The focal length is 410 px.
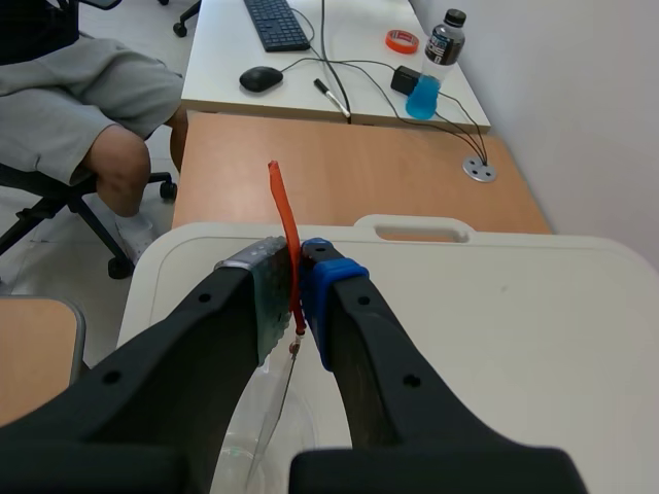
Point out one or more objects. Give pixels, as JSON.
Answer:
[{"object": "orange strip", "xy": [285, 221]}]

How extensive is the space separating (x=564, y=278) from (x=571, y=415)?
142 millimetres

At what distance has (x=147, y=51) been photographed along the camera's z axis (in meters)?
2.034

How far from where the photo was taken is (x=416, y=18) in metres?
1.223

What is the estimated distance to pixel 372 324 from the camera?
8.1 cm

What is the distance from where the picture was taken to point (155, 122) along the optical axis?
3.510ft

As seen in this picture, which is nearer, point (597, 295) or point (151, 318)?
point (151, 318)

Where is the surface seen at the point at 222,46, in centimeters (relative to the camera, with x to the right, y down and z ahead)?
(-26.5, -46.6, 94.0)

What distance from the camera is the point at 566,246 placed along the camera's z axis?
43.7 centimetres

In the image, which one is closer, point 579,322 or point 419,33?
point 579,322

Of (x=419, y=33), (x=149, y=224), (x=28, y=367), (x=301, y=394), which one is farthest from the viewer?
(x=149, y=224)

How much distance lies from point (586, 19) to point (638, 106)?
20.8cm

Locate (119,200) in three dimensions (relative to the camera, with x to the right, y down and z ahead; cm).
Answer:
(-54.8, -11.4, 101.6)

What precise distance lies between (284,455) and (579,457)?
22.7 centimetres

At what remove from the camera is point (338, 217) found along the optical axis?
699 millimetres

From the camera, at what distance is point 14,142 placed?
2.842 feet

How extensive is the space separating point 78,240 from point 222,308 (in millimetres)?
1557

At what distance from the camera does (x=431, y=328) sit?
13.93 inches
